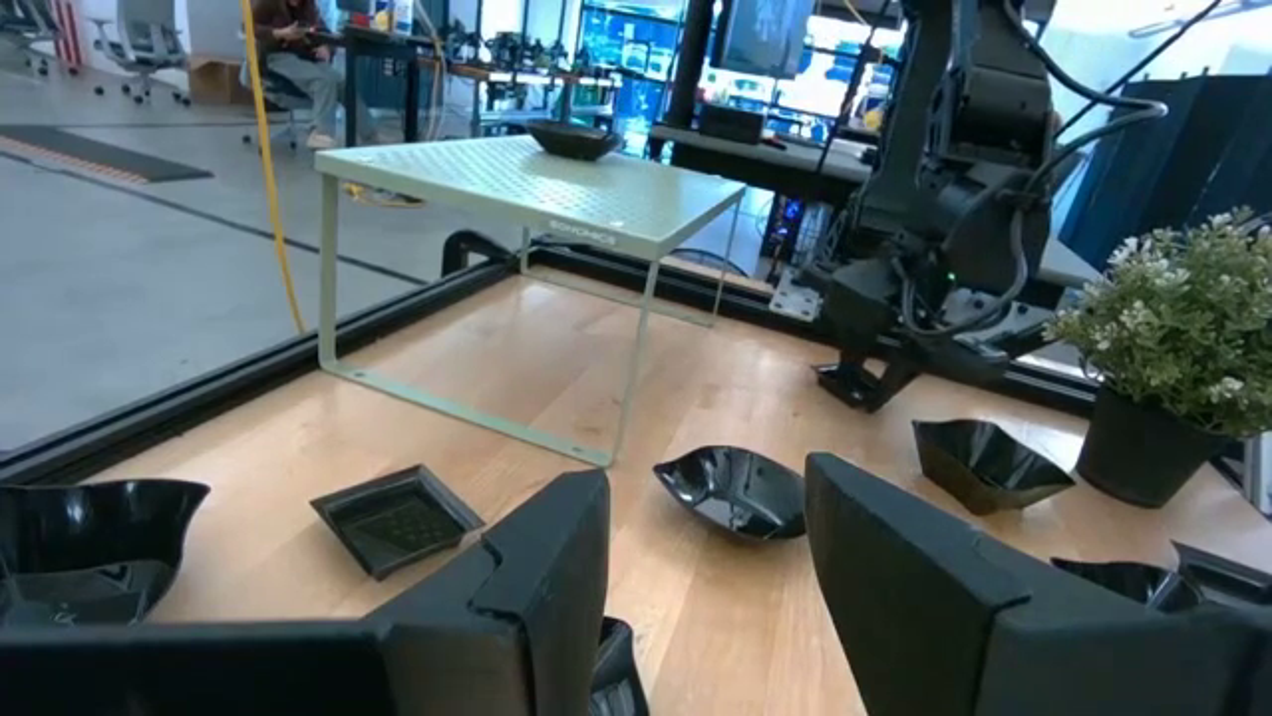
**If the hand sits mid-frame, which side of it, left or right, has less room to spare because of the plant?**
Right

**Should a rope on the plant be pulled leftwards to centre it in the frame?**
Yes

